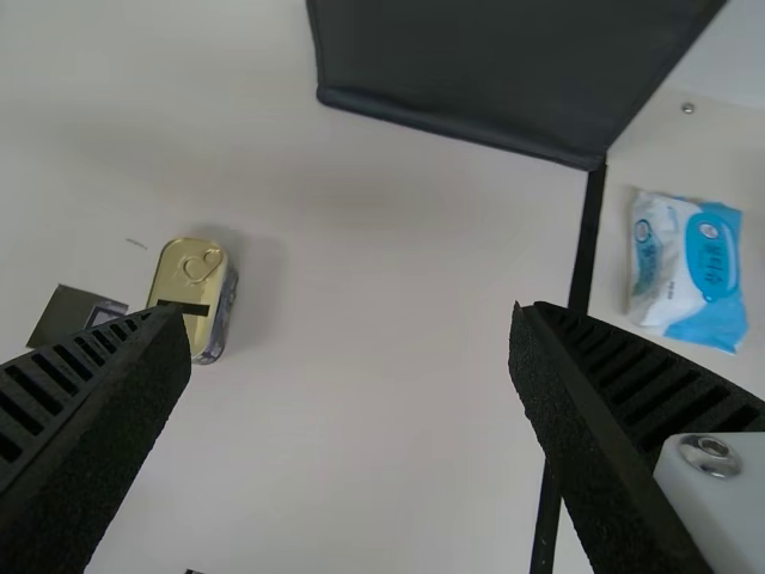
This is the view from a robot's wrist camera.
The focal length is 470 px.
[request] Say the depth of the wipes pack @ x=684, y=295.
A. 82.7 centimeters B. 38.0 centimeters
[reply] B
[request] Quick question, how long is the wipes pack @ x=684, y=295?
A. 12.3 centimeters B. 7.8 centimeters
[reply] A
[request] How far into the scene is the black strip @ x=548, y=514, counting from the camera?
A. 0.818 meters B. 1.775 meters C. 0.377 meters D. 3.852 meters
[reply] C
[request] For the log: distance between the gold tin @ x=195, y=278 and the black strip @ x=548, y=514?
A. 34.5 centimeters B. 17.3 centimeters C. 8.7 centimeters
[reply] A
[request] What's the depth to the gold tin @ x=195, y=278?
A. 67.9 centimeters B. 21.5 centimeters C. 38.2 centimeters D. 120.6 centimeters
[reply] C
